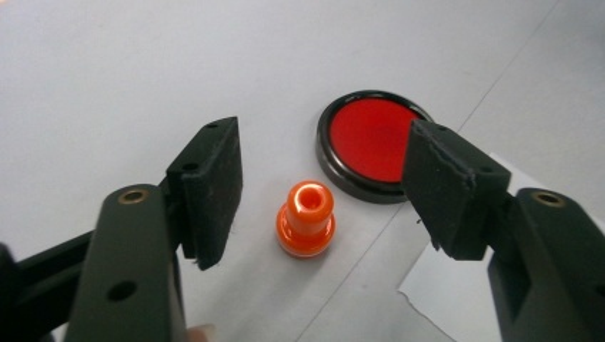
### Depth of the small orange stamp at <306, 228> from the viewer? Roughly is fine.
12 cm

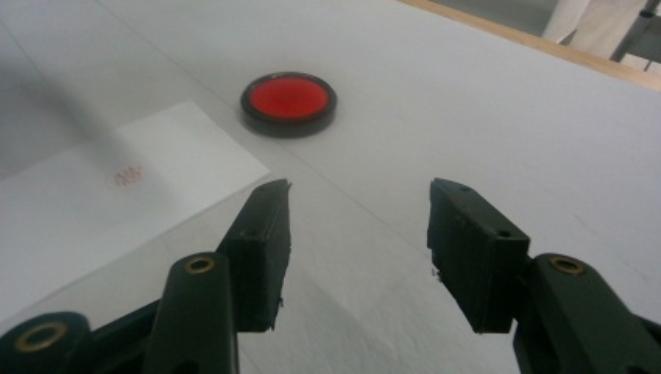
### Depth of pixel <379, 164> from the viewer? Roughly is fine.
22 cm

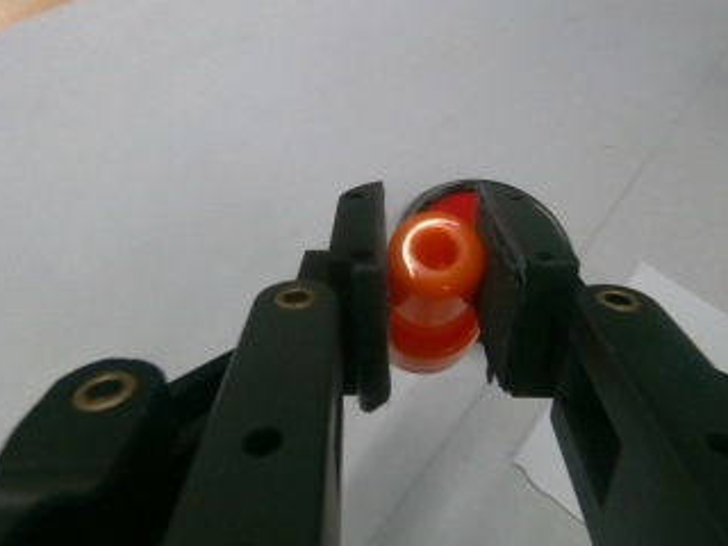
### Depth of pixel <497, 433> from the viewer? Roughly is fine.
16 cm

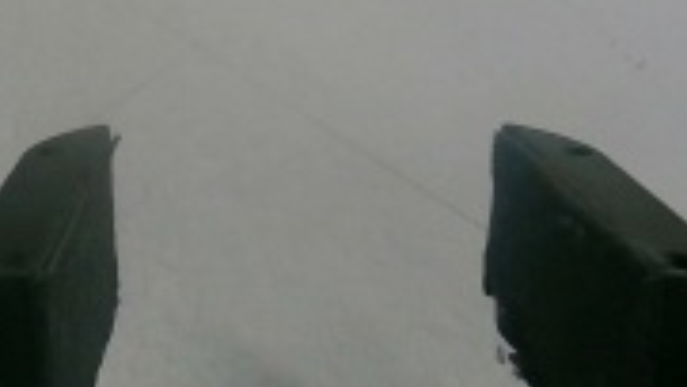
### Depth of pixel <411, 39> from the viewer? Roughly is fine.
20 cm

